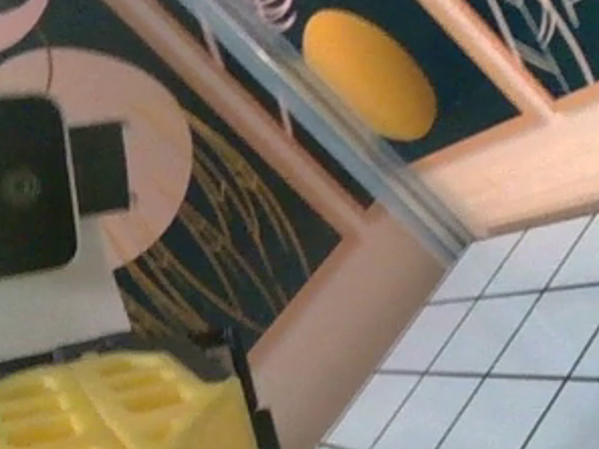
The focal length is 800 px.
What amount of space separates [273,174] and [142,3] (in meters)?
0.25

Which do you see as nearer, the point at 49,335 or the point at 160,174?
the point at 49,335

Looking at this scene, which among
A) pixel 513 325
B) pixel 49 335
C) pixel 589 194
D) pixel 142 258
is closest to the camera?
pixel 49 335

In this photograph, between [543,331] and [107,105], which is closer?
[543,331]

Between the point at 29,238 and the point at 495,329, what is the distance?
0.62 meters

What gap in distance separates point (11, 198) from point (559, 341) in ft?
1.83

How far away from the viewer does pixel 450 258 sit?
3.239ft

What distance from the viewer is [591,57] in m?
0.67

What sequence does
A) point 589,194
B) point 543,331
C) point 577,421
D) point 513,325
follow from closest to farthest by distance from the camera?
point 577,421, point 543,331, point 513,325, point 589,194

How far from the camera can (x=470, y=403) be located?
68.3cm

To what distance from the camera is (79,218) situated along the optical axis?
189 mm

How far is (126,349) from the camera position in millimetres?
166

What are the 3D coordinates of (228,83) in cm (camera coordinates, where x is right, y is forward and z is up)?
(-8.4, 93.5, 16.5)

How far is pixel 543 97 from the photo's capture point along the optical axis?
0.74 meters

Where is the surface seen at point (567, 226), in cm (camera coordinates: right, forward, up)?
(26.0, 79.6, -0.2)

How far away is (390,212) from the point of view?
99.0 cm

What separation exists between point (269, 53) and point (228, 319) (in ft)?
1.03

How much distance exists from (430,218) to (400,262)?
0.07m

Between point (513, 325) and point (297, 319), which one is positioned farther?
point (297, 319)

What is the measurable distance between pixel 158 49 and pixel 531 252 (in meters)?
0.47

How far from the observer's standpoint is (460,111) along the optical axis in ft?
2.72

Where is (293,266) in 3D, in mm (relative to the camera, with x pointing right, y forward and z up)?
(-8, 929, -49)

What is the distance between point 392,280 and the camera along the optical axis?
0.97m
